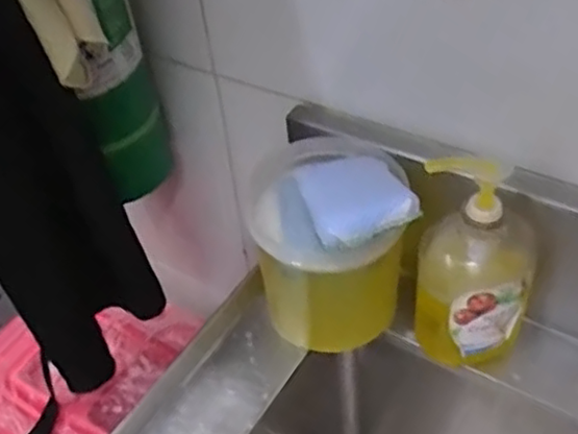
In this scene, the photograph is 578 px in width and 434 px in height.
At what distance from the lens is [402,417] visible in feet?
3.180

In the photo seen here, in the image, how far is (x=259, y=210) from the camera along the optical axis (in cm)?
60.2

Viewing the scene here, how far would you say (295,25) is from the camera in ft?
2.095

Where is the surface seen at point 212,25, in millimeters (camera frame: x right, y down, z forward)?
(-77, -194, 692)

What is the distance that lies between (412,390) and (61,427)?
1.573ft

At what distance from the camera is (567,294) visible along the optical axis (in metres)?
0.617

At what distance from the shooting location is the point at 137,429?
0.600 m

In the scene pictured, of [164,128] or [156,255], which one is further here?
[156,255]

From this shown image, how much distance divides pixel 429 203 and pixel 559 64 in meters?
0.200

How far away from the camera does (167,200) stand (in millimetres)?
985

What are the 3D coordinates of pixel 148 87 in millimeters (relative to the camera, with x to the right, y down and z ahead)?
(-154, -142, 748)

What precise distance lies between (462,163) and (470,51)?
216 millimetres

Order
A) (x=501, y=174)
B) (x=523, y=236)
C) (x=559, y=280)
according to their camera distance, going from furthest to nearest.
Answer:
(x=559, y=280), (x=523, y=236), (x=501, y=174)

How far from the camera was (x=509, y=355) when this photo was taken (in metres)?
0.627

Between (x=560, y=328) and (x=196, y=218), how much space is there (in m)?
0.561

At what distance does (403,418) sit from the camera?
0.969m

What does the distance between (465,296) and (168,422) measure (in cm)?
28.4

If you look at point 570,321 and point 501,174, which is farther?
point 570,321

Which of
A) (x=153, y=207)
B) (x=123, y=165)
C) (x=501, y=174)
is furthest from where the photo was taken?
(x=153, y=207)

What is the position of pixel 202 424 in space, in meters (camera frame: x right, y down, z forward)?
(-0.078, 0.186, 0.614)

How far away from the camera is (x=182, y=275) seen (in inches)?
41.72

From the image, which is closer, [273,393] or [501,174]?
[501,174]
